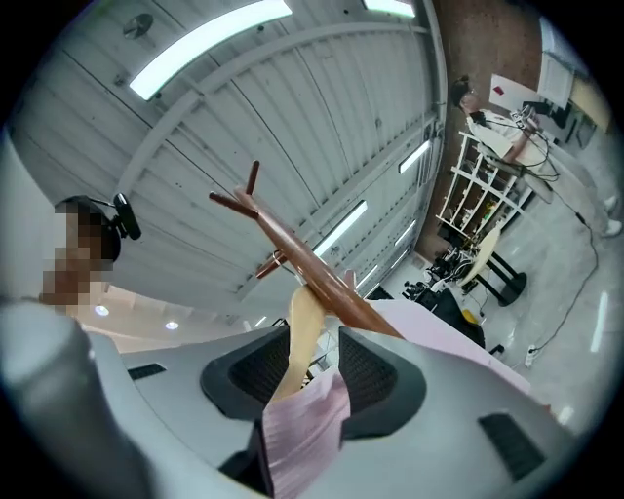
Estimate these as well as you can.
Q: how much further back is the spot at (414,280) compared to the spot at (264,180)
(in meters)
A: The spot at (414,280) is 3.78 m farther back.
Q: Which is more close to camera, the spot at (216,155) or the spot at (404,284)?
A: Pretty sure it's the spot at (216,155).
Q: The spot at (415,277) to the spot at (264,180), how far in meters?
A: About 6.30 m, straight-line.
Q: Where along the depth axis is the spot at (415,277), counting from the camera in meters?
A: Maybe 5.25 m.
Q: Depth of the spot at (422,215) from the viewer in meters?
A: Estimated at 4.37 m.
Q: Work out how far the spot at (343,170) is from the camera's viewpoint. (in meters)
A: Estimated at 1.98 m.
